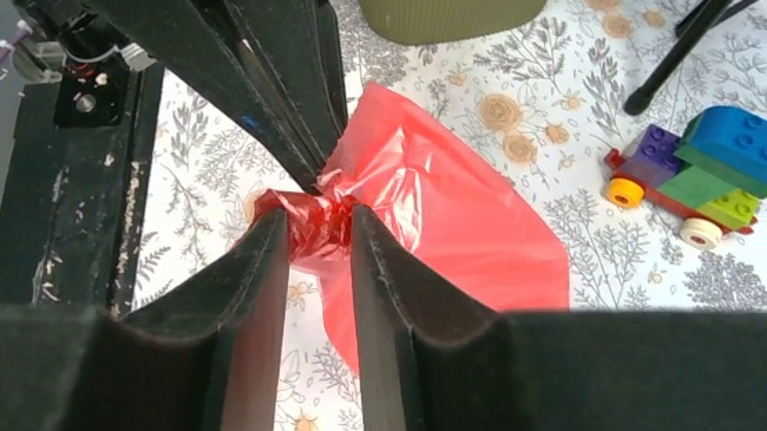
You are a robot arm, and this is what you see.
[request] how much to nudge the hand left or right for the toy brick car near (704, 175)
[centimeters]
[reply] Looks like 27.7 cm to the right.
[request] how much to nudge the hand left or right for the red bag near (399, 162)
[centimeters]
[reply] Looks like 2.3 cm to the right.
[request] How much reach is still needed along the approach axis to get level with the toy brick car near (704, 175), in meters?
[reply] Approx. 0.156 m.
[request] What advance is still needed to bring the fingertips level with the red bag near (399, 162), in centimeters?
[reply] 1.5 cm.
